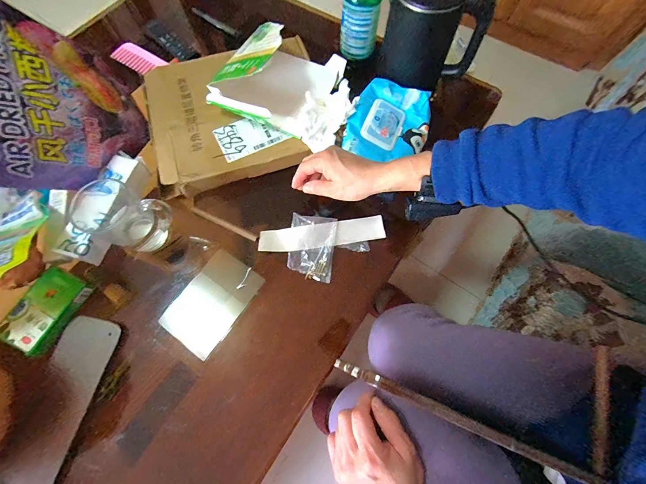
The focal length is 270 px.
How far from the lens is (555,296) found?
1.663 feet

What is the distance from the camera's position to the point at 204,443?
1.548 feet

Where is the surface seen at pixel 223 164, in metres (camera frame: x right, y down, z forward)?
(-0.168, -0.131, 0.464)

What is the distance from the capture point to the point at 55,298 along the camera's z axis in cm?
41.6

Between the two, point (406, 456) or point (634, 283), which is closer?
point (406, 456)

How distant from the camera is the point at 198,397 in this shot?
523 mm

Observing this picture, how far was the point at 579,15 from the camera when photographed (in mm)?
1098

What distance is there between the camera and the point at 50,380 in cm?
39.8

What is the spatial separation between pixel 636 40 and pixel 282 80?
108.7 cm

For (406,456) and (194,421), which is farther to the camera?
(194,421)

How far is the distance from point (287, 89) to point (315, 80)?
0.060 metres

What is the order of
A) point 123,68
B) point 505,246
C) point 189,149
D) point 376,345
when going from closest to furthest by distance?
point 376,345, point 189,149, point 123,68, point 505,246

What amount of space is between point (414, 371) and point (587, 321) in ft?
1.177

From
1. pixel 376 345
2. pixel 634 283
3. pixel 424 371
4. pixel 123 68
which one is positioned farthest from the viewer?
pixel 123 68

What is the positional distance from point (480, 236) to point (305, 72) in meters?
0.699

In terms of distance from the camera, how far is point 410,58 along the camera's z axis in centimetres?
54.5

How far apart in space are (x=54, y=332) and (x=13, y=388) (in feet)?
0.252

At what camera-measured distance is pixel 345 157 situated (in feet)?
1.222

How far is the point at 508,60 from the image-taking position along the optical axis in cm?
145.2

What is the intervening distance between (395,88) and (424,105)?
6.4 cm

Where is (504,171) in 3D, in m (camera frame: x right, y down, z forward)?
(0.198, -0.077, 0.298)

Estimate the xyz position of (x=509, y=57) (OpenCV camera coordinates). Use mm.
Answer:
(981, -972, 1438)

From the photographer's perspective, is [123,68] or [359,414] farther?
[123,68]
